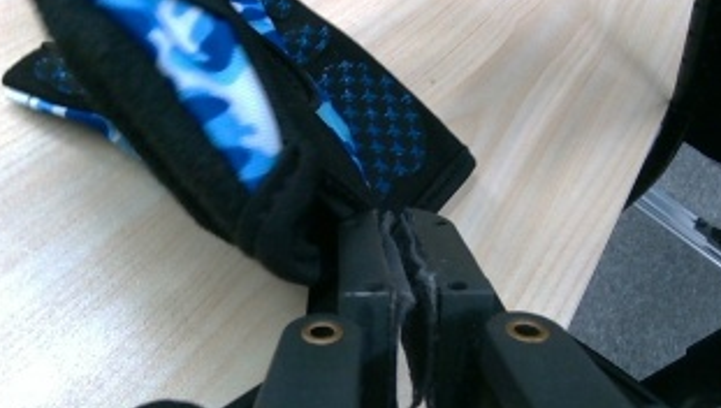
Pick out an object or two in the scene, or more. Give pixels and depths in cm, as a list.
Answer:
- glove (198, 77): 7.0 cm

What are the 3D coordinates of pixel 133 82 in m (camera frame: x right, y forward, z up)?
(-0.032, 0.070, 0.017)

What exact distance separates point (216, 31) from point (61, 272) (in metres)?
0.08

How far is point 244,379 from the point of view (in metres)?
0.12

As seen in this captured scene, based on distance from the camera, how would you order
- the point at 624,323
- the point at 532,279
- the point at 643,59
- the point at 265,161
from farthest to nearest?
the point at 624,323, the point at 643,59, the point at 532,279, the point at 265,161

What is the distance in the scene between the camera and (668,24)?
27.1 centimetres

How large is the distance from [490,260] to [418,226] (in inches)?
2.58

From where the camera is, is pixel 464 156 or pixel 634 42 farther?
pixel 634 42

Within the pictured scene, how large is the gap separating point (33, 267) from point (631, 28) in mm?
275

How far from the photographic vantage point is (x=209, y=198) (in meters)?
0.07

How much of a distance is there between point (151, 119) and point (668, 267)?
1.18m

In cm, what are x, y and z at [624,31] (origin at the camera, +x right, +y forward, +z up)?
(13.1, 25.3, 8.6)

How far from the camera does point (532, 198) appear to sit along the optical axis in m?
0.17

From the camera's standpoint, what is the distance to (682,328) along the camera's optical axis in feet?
3.17

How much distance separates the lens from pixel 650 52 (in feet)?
0.82

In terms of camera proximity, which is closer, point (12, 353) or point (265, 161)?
point (265, 161)

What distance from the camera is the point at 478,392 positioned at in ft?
0.24

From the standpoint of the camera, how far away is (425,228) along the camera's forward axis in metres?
0.10
